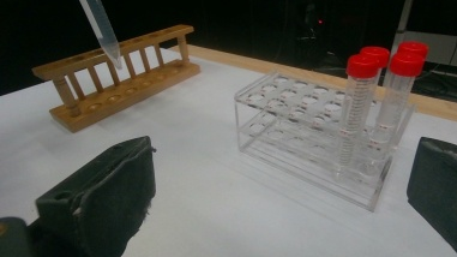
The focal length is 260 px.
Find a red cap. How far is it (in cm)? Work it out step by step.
Position in the image: (362, 67)
Opposite edges: (347, 66), (378, 66)
Apparent size = 378 - 347 = 31 px
Actual size: about 2.1 cm
Distance = focal length * actual size / apparent size = 260 * 2.1 / 31 = 17.6 cm
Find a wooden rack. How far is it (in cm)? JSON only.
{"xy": [85, 109], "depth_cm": 37.4}
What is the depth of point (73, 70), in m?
0.330
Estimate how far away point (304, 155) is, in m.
0.280
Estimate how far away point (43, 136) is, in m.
0.349
